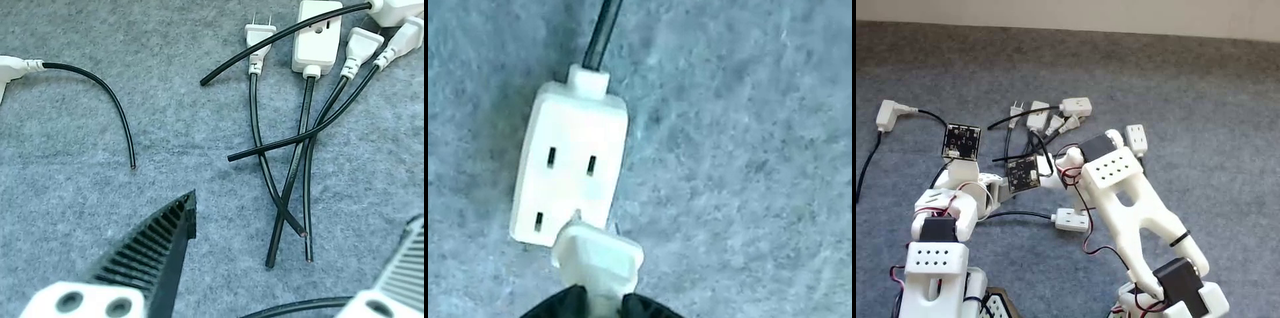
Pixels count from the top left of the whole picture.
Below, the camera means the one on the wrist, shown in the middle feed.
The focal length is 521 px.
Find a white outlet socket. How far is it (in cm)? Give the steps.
Pixel: (571, 167)
Edge pixels: (552, 243), (590, 72)
Size in pixels = √((590 - 552)² + (243 - 72)²) = 175 px
Real size ≈ 5.4 cm
Distance = focal length × real size / size in pixels = 521 × 5.4 / 175 = 16.1 cm
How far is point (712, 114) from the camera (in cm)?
17.1
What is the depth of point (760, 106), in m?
0.171
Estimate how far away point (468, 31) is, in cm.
15.5
